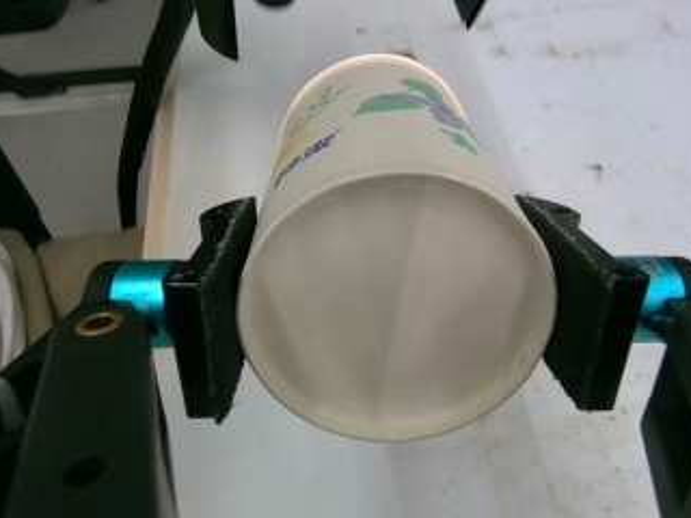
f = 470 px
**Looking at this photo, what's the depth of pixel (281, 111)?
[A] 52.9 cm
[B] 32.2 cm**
[B]

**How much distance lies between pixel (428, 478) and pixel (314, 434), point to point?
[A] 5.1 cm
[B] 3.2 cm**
[A]

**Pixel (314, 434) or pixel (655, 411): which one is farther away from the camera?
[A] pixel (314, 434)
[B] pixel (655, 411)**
[A]

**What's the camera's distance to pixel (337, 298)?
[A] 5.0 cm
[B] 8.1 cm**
[B]

